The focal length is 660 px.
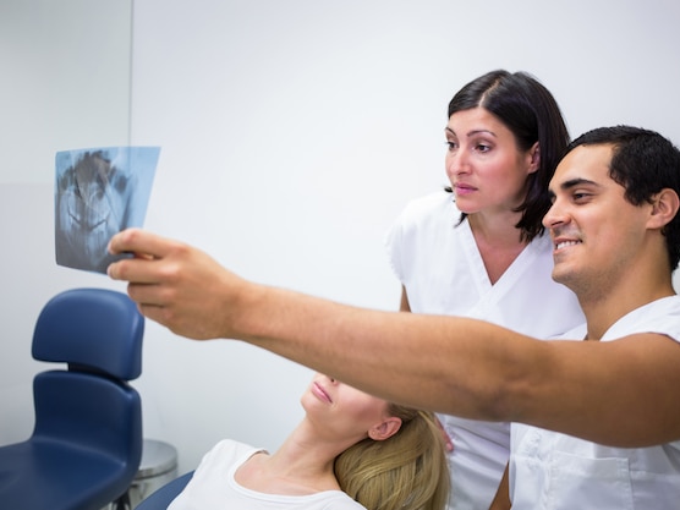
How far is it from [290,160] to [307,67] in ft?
1.16

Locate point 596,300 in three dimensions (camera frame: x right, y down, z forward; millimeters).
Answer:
(461, 81, 1186)

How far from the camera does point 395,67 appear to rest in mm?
2291

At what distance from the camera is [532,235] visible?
1.55 metres

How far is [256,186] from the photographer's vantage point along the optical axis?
263 centimetres

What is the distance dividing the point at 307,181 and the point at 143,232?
1812 mm

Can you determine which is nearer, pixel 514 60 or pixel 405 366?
pixel 405 366

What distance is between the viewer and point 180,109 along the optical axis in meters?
2.74

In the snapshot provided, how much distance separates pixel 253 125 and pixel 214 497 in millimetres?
1566

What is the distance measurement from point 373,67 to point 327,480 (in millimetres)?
1465

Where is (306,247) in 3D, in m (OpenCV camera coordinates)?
(-0.13, -0.03, 2.55)

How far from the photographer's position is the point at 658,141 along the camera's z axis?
1178mm

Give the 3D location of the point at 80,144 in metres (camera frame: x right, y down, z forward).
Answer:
(-0.96, -0.41, 2.42)

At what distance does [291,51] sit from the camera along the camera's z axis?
8.16 feet

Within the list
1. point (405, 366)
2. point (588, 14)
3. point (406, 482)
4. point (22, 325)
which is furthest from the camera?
point (22, 325)

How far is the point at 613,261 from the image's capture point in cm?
113

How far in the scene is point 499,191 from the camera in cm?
148

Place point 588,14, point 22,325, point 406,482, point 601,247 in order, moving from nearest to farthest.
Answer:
point 601,247 < point 406,482 < point 588,14 < point 22,325

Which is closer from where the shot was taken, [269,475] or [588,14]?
[269,475]

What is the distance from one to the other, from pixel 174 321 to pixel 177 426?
2375 mm

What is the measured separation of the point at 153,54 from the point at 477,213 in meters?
1.75

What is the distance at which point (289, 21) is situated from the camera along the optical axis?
2481mm

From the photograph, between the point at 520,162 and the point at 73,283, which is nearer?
the point at 520,162
